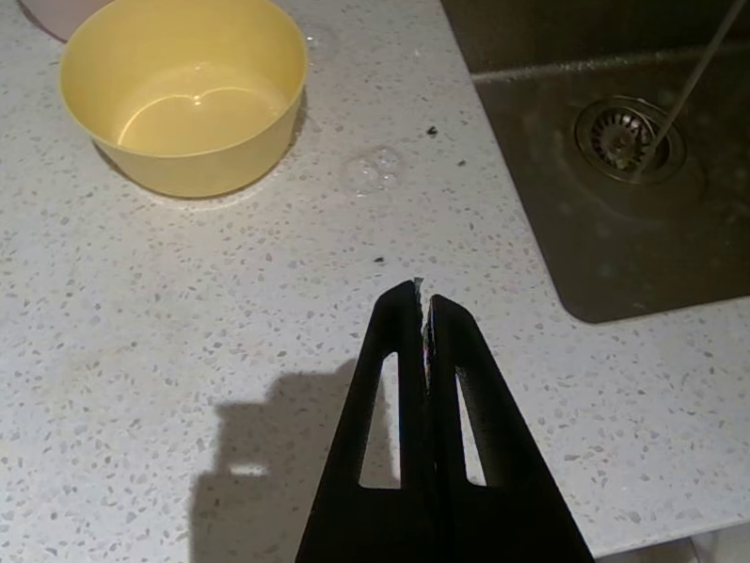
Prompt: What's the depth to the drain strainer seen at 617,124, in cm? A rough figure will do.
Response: Close to 66 centimetres.

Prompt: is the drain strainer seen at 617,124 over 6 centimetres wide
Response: Yes

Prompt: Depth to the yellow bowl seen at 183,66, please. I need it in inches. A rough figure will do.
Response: 14 inches or so.

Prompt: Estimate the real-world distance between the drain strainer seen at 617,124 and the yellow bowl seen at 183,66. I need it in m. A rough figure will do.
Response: Around 0.48 metres.

